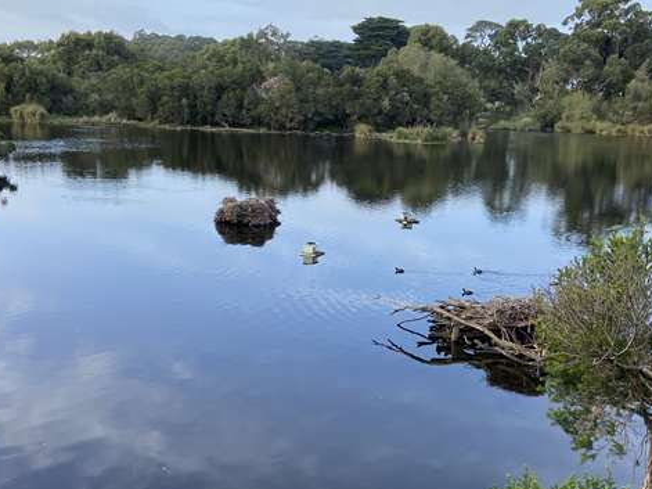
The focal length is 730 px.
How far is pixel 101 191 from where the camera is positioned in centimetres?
6024

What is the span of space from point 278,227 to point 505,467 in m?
31.2

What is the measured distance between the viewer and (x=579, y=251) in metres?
42.0

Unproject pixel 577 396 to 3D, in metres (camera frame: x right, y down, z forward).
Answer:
(3.55, 2.14, 10.12)

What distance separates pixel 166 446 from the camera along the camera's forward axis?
1888 cm

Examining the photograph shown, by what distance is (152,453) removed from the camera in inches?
727

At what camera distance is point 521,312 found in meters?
26.3

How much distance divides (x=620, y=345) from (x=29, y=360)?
20.1 metres

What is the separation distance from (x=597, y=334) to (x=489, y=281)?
26.2 meters

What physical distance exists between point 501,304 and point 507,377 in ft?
9.85

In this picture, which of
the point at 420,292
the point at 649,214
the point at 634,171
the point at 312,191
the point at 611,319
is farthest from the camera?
the point at 634,171

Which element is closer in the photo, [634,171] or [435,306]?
[435,306]

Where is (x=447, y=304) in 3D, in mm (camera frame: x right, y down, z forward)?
(4839, 2371, 28792)

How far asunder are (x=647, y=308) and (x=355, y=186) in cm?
5642

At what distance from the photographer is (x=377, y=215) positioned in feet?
174

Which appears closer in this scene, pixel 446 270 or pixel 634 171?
pixel 446 270

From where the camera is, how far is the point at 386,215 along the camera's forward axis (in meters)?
53.0

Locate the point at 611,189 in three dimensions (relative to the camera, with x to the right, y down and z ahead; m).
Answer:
(25.74, -4.96, 65.81)

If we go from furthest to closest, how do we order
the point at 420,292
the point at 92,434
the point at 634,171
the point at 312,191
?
the point at 634,171 → the point at 312,191 → the point at 420,292 → the point at 92,434

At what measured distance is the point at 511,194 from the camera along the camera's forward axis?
206 feet

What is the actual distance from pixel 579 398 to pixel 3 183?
62501mm

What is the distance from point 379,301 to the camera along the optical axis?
32.5 meters

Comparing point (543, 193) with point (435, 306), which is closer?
point (435, 306)
